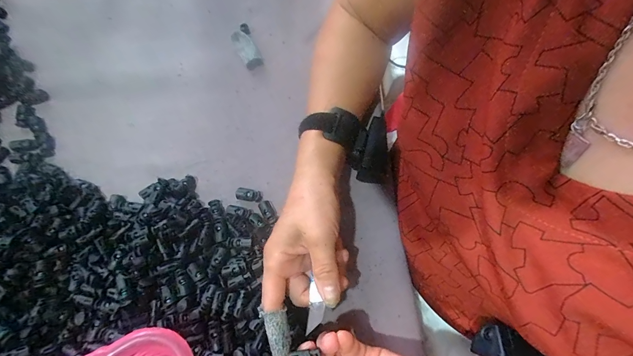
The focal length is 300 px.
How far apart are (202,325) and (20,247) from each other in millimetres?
202

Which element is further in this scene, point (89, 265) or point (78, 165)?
point (78, 165)

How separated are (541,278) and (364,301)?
0.595 ft

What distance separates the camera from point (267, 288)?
0.26 metres

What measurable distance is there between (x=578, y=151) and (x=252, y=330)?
0.983ft

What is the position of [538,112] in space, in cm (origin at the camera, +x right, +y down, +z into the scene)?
(12.5, -3.7, 17.1)

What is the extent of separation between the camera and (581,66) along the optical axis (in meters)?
0.15

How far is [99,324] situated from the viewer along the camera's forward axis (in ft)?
1.01

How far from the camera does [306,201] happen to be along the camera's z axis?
26.8 centimetres

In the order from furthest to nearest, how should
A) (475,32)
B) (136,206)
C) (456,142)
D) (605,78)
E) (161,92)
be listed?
(161,92), (136,206), (456,142), (475,32), (605,78)

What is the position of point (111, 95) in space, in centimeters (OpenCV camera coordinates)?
(-26.8, -10.8, 39.8)

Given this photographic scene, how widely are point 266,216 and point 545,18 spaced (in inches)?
11.20

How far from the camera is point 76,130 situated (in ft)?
1.26

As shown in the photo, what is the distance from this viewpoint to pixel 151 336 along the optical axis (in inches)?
9.63

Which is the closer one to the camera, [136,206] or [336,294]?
[336,294]

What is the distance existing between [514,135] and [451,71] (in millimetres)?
64

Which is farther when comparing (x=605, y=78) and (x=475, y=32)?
(x=475, y=32)

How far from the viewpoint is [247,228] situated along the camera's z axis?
336mm

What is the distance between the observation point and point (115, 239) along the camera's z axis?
326mm

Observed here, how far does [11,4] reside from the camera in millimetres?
432

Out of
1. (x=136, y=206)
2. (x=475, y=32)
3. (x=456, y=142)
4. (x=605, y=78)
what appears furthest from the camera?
(x=136, y=206)

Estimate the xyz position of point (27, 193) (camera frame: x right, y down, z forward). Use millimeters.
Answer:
(-324, 17, 341)
